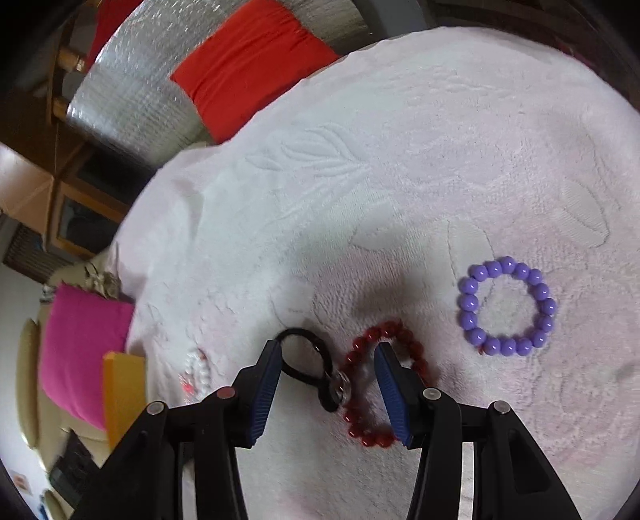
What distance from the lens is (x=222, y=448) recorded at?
51 mm

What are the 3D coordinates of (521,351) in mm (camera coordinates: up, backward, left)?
(-35, -90, -99)

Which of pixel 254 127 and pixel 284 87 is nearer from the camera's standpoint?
pixel 254 127

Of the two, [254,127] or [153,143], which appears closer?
[254,127]

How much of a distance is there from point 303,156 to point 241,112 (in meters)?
0.432

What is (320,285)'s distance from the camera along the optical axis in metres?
0.171

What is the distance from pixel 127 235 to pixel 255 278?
0.573 metres

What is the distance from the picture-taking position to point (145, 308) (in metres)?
0.384

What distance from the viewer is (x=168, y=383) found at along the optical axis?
269 mm

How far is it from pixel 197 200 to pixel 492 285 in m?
0.448

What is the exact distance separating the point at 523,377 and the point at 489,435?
60 mm

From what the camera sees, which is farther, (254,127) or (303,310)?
(254,127)

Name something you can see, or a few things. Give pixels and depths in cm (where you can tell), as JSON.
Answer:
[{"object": "black hair tie", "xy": [315, 367]}, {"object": "purple bead bracelet", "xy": [506, 306]}, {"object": "pink towel", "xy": [400, 159], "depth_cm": 17.0}, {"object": "red bead bracelet", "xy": [380, 384]}]

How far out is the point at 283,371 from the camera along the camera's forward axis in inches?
6.59

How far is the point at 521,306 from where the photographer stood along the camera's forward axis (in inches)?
3.98

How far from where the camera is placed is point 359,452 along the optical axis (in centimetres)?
12.1

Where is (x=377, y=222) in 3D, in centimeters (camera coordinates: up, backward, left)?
(4.1, -16.2, -3.7)

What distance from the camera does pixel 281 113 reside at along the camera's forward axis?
334mm
